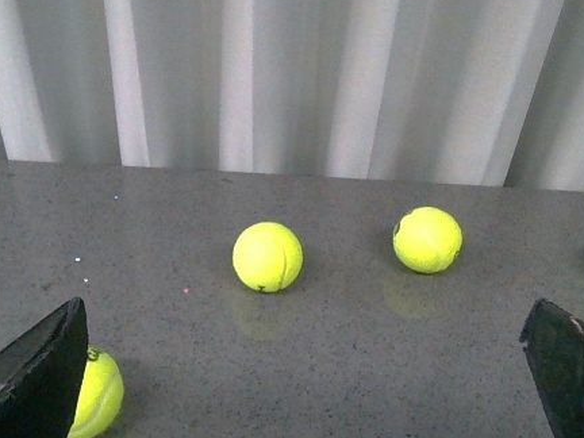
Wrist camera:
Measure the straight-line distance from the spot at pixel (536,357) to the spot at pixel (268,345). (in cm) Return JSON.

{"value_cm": 39}

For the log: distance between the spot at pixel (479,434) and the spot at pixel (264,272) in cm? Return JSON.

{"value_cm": 22}

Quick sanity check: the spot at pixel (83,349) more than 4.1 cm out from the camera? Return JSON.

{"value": true}

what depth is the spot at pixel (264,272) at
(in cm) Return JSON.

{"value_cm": 50}

